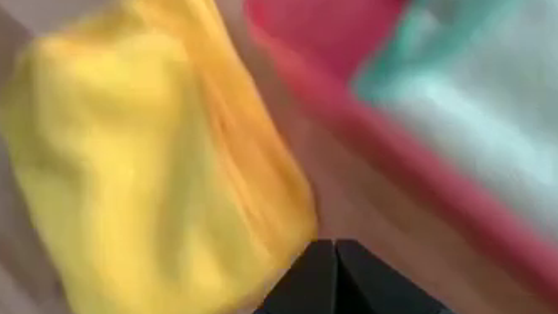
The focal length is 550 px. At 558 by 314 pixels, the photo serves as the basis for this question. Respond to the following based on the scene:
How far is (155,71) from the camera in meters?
0.251

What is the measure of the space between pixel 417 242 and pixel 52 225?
0.161 meters

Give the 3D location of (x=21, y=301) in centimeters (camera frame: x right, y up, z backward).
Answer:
(-11.7, -6.5, -24.5)

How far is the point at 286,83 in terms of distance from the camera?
0.878 feet

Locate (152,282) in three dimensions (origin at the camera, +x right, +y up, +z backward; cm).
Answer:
(-5.5, -5.5, -23.7)

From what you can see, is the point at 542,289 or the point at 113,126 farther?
the point at 113,126

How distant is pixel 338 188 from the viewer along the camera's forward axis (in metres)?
0.246

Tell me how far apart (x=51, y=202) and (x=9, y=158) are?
0.046 m

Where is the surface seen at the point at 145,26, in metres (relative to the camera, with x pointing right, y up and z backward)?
(-0.064, 0.062, -0.262)

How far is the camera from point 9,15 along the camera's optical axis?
302mm

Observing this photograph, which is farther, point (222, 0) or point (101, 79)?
point (222, 0)

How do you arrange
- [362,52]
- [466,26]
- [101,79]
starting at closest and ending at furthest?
[466,26] < [101,79] < [362,52]

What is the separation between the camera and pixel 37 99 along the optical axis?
240mm

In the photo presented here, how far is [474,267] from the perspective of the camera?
0.227 m

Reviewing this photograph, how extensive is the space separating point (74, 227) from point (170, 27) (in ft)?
0.338

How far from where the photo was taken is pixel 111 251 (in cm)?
23.7

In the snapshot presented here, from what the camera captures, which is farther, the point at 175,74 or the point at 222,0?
the point at 222,0

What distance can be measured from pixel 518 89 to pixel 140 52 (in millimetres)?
162

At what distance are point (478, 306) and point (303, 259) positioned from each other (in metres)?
0.157

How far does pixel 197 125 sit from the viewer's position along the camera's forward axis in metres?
0.252

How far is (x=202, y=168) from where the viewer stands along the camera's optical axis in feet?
0.822

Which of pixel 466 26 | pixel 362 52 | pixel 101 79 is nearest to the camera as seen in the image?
pixel 466 26

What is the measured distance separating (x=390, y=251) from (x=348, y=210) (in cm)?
2.5
